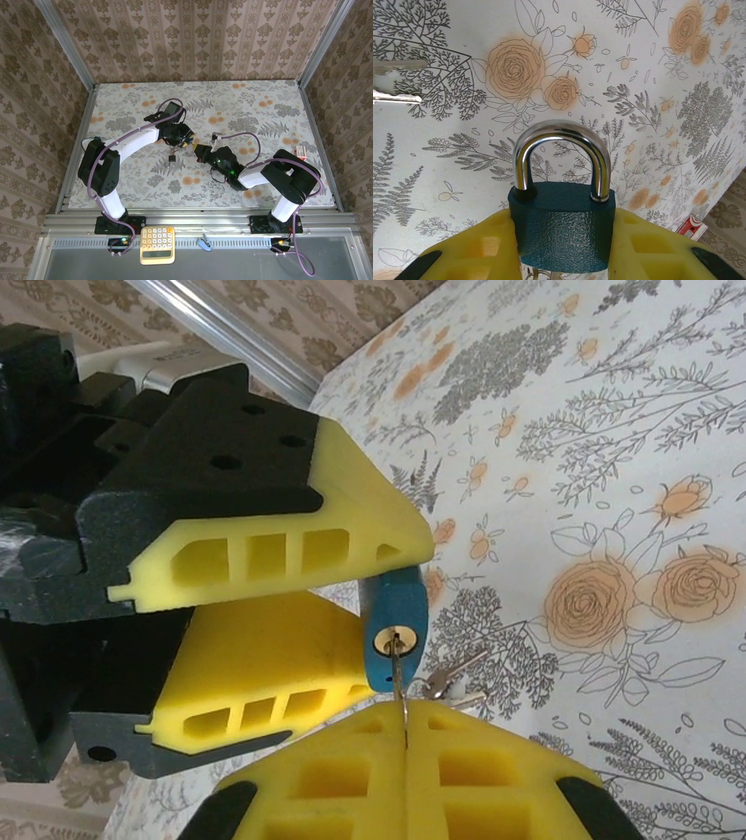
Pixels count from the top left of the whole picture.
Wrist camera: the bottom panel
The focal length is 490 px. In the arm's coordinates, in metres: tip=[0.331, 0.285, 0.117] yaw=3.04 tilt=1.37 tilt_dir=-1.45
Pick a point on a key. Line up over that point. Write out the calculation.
Key: at (397, 674)
Where the gripper would land: (659, 836)
Error right in the image ≈ -0.010 m
Error up in the image ≈ 0.019 m
Image right, in the arm's axes = (cos(yaw), sin(yaw)) = (cos(3.04), sin(3.04)) = (-0.995, 0.101)
Image up, in the arm's axes = (-sin(yaw), cos(yaw)) = (-0.101, -0.995)
Move = error right × image right + error up × image up = -0.010 × (-0.995, 0.101) + 0.019 × (-0.101, -0.995) = (0.008, -0.020) m
Target = tip + move = (0.331, 0.285) + (0.008, -0.020) = (0.339, 0.265) m
Distance to move = √(0.008² + (-0.020)²) = 0.022 m
Lined up before moving (within 0.02 m)? 0.022 ≥ 0.02, so no
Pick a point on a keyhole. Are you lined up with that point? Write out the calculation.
Keyhole: at (392, 642)
Where the gripper would land: (659, 836)
Error right in the image ≈ -0.005 m
Error up in the image ≈ 0.024 m
Image right, in the arm's axes = (cos(yaw), sin(yaw)) = (cos(3.04), sin(3.04)) = (-0.995, 0.101)
Image up, in the arm's axes = (-sin(yaw), cos(yaw)) = (-0.101, -0.995)
Move = error right × image right + error up × image up = -0.005 × (-0.995, 0.101) + 0.024 × (-0.101, -0.995) = (0.003, -0.024) m
Target = tip + move = (0.331, 0.285) + (0.003, -0.024) = (0.334, 0.261) m
Distance to move = √(0.003² + (-0.024)²) = 0.024 m
Lined up (within 0.02 m)? 0.024 ≥ 0.02, so no
